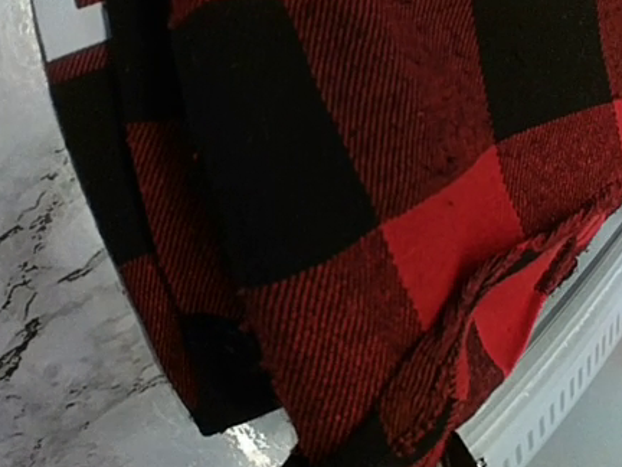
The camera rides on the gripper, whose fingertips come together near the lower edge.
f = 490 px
up-down alignment to the cloth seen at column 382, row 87, tool frame	7.2 centimetres up
forward distance from the fingertips along the gripper's pointing direction to the cloth	1.3 centimetres
